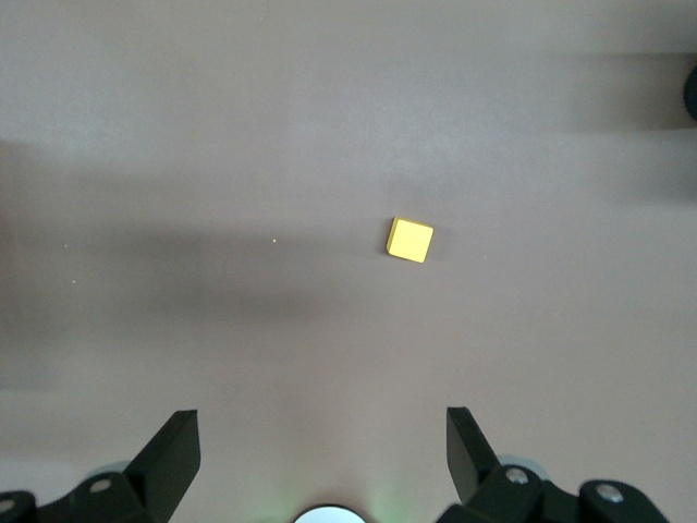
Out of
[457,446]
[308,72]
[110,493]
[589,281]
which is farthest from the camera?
[589,281]

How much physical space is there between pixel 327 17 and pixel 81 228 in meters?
0.468

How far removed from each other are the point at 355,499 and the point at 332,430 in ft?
0.443

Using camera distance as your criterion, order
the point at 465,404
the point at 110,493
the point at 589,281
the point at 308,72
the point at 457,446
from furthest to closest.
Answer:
the point at 465,404, the point at 589,281, the point at 308,72, the point at 457,446, the point at 110,493

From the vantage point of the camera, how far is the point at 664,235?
0.616 metres

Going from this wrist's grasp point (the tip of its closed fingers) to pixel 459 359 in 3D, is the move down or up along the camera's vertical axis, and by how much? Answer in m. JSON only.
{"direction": "down", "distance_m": 0.090}

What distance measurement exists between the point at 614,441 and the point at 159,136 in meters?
0.852

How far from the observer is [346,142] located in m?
0.598

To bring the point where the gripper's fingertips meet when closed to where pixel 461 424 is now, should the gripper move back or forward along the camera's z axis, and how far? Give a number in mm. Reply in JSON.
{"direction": "back", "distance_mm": 29}

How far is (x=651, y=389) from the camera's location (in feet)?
2.174

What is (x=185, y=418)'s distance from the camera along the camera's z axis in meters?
0.161

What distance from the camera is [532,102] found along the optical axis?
0.584 meters

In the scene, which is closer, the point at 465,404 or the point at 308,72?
the point at 308,72

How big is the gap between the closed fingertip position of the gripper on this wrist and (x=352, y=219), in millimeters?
471

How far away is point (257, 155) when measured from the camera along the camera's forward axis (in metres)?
0.602

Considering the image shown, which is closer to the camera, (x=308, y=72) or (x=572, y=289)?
(x=308, y=72)

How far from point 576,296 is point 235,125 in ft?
1.847

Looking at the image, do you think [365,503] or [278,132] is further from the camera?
[365,503]

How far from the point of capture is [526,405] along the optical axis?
2.200 feet

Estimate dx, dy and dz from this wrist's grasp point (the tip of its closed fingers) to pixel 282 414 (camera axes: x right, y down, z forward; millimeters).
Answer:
(-100, 185, 515)

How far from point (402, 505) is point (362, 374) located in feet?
0.818

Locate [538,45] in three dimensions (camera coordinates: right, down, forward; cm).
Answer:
(25.5, -29.7, 57.0)

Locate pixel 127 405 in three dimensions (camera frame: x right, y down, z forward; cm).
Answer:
(-36.3, 23.2, 67.9)

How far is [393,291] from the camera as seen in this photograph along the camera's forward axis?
2.093ft

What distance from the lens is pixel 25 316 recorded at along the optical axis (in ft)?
2.136

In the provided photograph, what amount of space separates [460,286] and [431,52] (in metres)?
0.332

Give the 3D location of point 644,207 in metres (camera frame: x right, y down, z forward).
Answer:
(0.427, -0.081, 0.609)
